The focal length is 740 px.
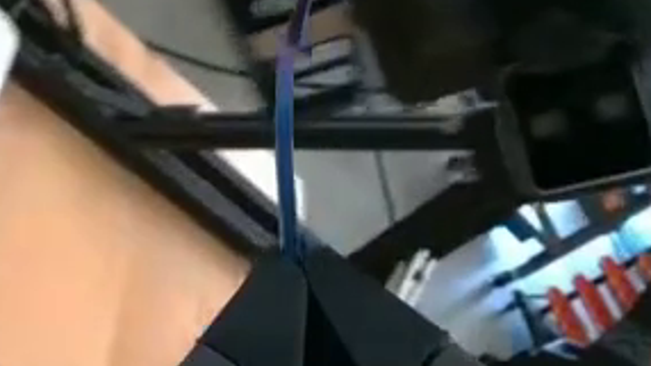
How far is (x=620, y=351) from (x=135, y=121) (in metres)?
0.485

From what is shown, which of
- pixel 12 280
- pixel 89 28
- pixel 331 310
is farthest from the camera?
pixel 89 28

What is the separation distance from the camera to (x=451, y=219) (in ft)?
1.855

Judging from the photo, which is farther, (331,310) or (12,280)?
(12,280)

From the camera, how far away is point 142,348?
42.1 cm

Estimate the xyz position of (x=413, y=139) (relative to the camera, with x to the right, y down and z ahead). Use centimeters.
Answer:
(5.8, -3.0, 52.1)

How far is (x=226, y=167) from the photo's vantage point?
0.575 metres

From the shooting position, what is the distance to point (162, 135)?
0.501 m

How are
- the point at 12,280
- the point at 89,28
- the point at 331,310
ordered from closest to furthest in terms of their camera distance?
1. the point at 331,310
2. the point at 12,280
3. the point at 89,28

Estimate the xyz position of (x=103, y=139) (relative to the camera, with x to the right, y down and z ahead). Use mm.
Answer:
(-154, -30, 494)

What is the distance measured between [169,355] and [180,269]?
0.074m

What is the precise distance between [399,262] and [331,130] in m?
0.130

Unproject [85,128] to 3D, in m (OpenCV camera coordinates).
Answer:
(-0.165, -0.037, 0.487)

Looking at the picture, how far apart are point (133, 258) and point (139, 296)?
0.027m

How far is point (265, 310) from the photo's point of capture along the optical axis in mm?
83

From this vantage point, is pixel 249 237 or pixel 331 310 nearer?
pixel 331 310

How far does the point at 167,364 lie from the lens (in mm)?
431

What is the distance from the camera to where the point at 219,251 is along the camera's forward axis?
21.61 inches

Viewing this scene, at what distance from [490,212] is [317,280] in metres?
0.483

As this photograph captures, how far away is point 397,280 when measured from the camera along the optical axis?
57.5 cm

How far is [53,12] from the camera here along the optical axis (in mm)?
497
